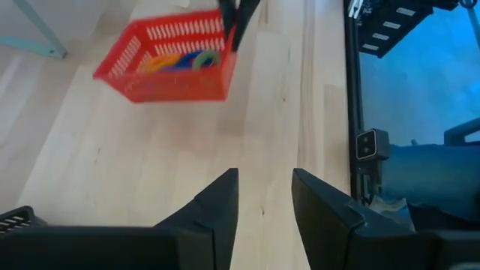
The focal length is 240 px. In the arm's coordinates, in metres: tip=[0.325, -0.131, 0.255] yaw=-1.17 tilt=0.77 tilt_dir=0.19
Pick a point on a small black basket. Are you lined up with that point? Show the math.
Small black basket: at (19, 218)
Spot straight below the gripper: (214, 220)
Gap right in the image ≈ -0.225 m
Gap up in the image ≈ -0.003 m
Image right, in the arm's axes = (cos(yaw), sin(yaw)) = (cos(-1.17), sin(-1.17)) = (0.390, -0.921)
Image up, in the arm's axes = (-sin(yaw), cos(yaw)) = (0.921, 0.390)
Move = gap right × image right + gap up × image up = -0.225 × (0.390, -0.921) + (-0.003) × (0.921, 0.390) = (-0.091, 0.206) m
Goal = tip + move = (0.325, -0.131) + (-0.091, 0.206) = (0.234, 0.075) m
Distance to move = √((-0.091)² + 0.206²) = 0.225 m
Lined up (within 0.02 m)? 0.225 ≥ 0.02, so no
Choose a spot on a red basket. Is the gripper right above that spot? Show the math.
Red basket: at (185, 33)
Spot straight below the gripper: (214, 220)
Gap right in the image ≈ -0.057 m
Gap up in the image ≈ 0.222 m
Image right, in the arm's axes = (cos(yaw), sin(yaw)) = (cos(-1.17), sin(-1.17)) = (0.390, -0.921)
Image up, in the arm's axes = (-sin(yaw), cos(yaw)) = (0.921, 0.390)
Move = gap right × image right + gap up × image up = -0.057 × (0.390, -0.921) + 0.222 × (0.921, 0.390) = (0.182, 0.139) m
Goal = tip + move = (0.325, -0.131) + (0.182, 0.139) = (0.507, 0.008) m
Distance to move = √(0.182² + 0.139²) = 0.229 m
Lined up (within 0.02 m)? 0.229 ≥ 0.02, so no
